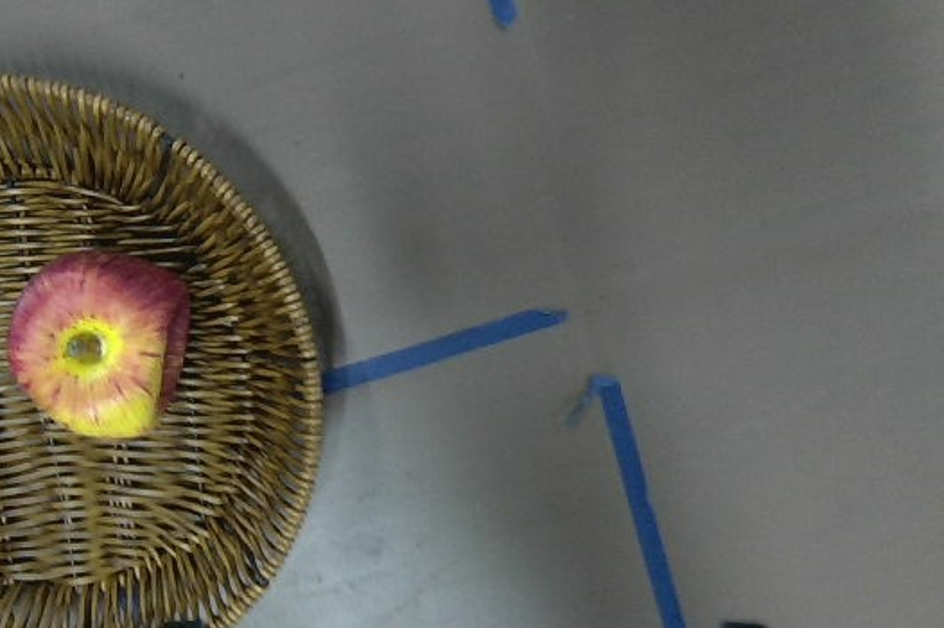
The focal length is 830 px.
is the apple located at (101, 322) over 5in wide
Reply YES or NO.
NO
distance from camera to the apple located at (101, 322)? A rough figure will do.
Approximately 0.29m.
